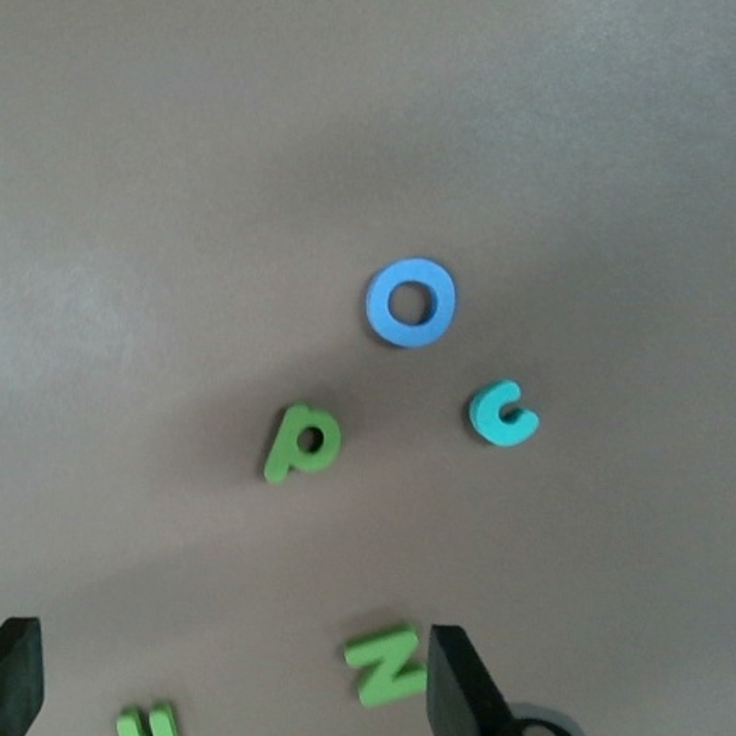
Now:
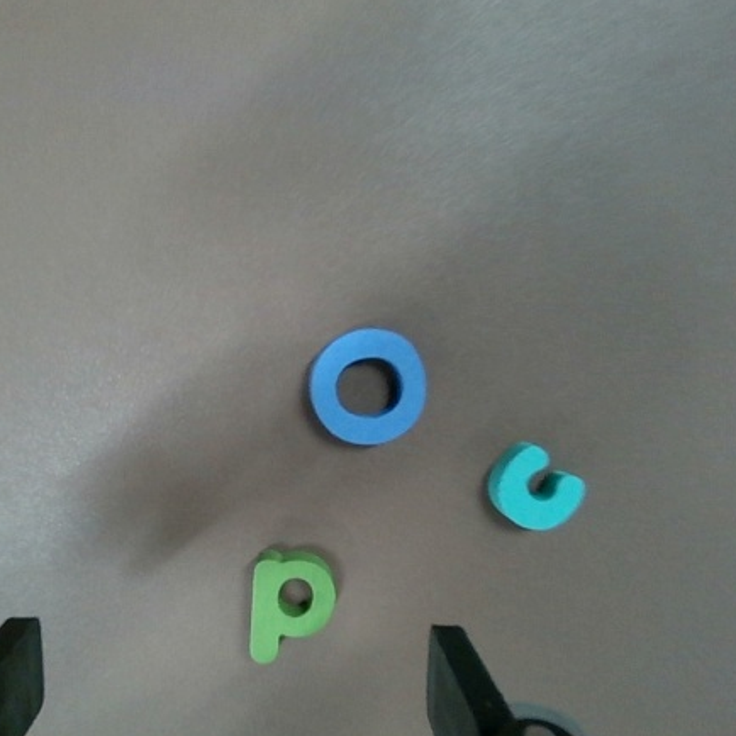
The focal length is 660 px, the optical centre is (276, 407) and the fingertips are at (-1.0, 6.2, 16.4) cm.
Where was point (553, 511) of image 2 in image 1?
[512, 434]
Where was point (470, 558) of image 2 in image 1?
[442, 453]
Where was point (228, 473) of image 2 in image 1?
[288, 336]
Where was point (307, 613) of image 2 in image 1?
[315, 454]
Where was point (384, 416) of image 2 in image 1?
[416, 327]
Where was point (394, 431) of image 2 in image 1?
[420, 340]
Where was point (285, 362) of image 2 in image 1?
[356, 267]
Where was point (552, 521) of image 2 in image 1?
[509, 441]
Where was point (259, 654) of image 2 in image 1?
[271, 475]
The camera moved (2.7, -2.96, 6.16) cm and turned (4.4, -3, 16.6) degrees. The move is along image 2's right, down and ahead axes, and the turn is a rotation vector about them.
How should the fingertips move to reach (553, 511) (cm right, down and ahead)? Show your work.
Match in image 1: (512, 434)
Lens distortion: small
Corrected for the turn = (512, 434) rotated by (-4.4, 3, -16.6) degrees = (557, 410)
Shift in y = 410 - 511 = -101 px
Pixels from centre = 410 - 407 = 3 px
Depth = (focal length · move down - pixels from centre · move ahead) / shift = (660 · (-2.96) - 3 · 6.16) / (-101) = (-1953.6 - 18.48) / (-101) = -1972.08 / (-101) = 19.5 cm
Right of the camera = (x - centre x) · depth / focal length = (553 - 276) · 19.5 / 660 = 8.2 cm
Down from the camera = (y - centre y) · depth / focal length = (511 - 407) · 19.5 / 660 = 3.1 cm
From the fingertips = (right, down, depth) - fingertips = (8.2, 3.1, 19.5) - (-1.0, 6.2, 16.4) = (9.2, -3.1, 3.1) cm
If I closed now, would that point be between the fingertips? no
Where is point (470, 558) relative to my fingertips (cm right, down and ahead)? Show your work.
Match in image 1: (442, 453)
Lens distortion: small
Corrected for the turn = (442, 453) rotated by (-4.4, 3, -16.6) degrees = (494, 449)
Shift in y = 449 - 558 = -109 px
Pixels from centre = 449 - 407 = 42 px
Depth = (focal length · move down - pixels from centre · move ahead) / shift = (660 · (-2.96) - 42 · 6.16) / (-109) = (-1953.6 - 258.72) / (-109) = -2212.32 / (-109) = 20.3 cm
Right of the camera = (x - centre x) · depth / focal length = (470 - 276) · 20.3 / 660 = 6.0 cm
Down from the camera = (y - centre y) · depth / focal length = (558 - 407) · 20.3 / 660 = 4.6 cm
From the fingertips = (right, down, depth) - fingertips = (6.0, 4.6, 20.3) - (-1.0, 6.2, 16.4) = (7.0, -1.6, 3.9) cm
If I closed now, would that point be between the fingertips? no
